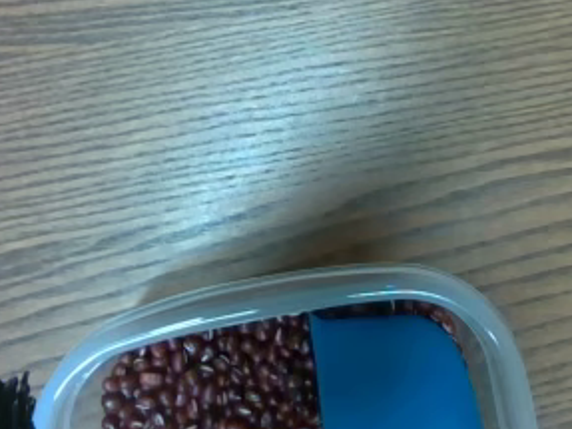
> checking depth order, the surface at (335,32) or the surface at (451,396) nearer the camera? Return JSON.
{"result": "surface at (451,396)"}
> Distance of the surface at (278,330) from the lens in millimetres? No need to be exact. Return JSON.
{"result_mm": 242}
> how far away is the surface at (244,202) from the camera in this shot
(in millimetres) No need to be exact. Return JSON.
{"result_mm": 276}
> What's the distance between the surface at (278,330) and the surface at (451,396) in millimetres? No need to be exact. Return JSON.
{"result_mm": 70}
> What is the range offset of the surface at (90,204) behind the surface at (415,410) in millimetres? No need to be exact. Return JSON.
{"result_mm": 84}
